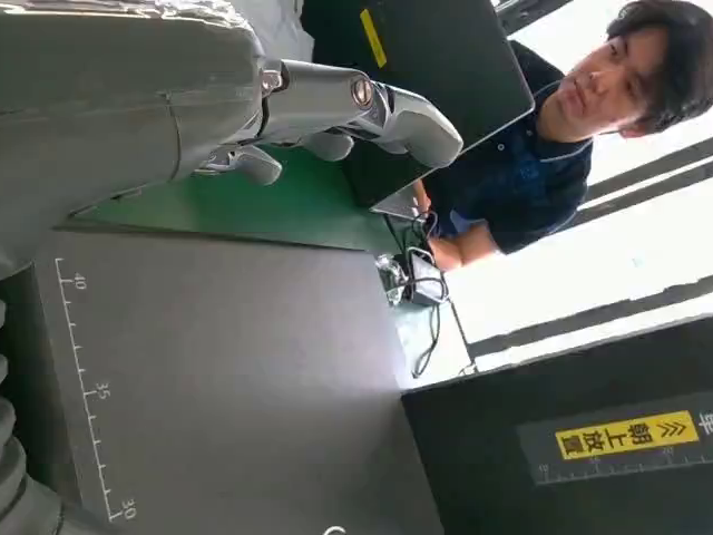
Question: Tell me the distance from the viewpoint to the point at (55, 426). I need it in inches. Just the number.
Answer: 6.9

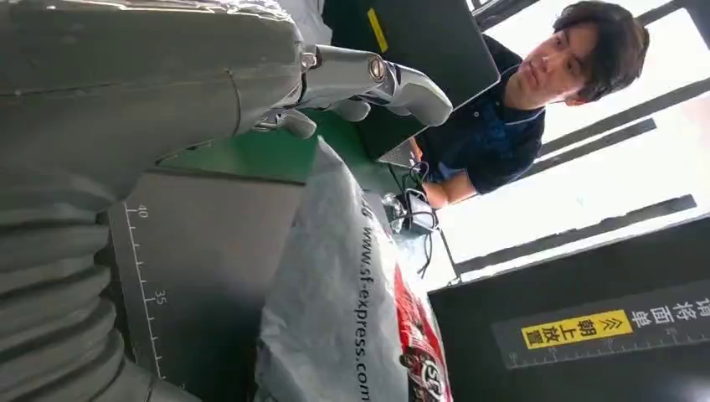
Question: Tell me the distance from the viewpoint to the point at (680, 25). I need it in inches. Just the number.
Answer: 84.4

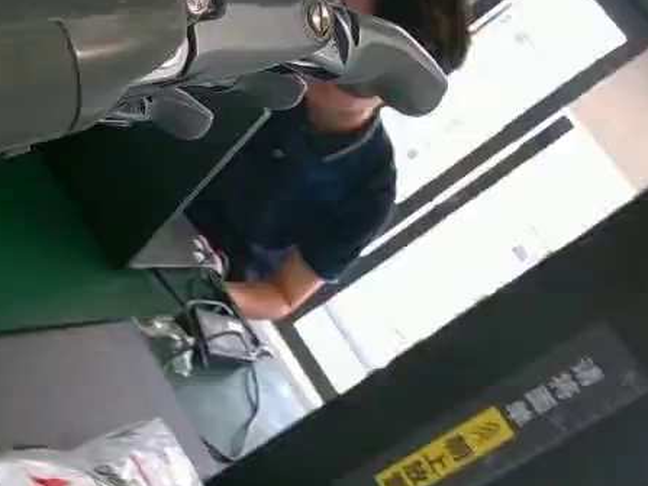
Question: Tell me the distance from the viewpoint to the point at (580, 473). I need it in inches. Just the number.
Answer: 14.0

